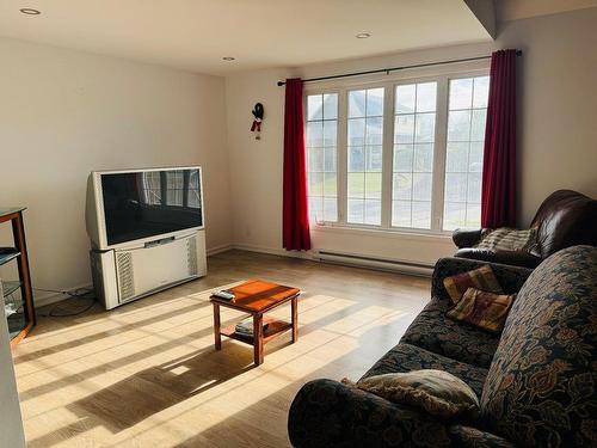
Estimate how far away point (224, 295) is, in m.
2.797
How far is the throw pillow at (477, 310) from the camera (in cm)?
224.0
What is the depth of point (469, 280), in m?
2.457
